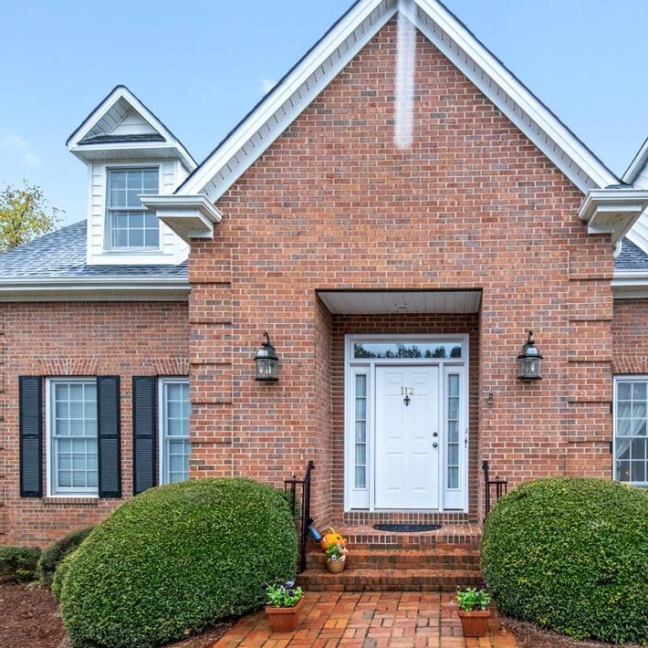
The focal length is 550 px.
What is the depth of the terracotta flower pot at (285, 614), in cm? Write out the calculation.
Opposite edges: (264, 611), (301, 611)
Physical size ≈ 32.2 cm
Size in pixels = 301 - 264 = 37 px
Depth = focal length × physical size / size in pixels = 550 × 32.2 / 37 = 478.6 cm
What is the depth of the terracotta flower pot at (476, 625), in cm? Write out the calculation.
Opposite edges: (457, 615), (491, 615)
Physical size ≈ 28.7 cm
Size in pixels = 491 - 457 = 34 px
Depth = focal length × physical size / size in pixels = 550 × 28.7 / 34 = 464.3 cm
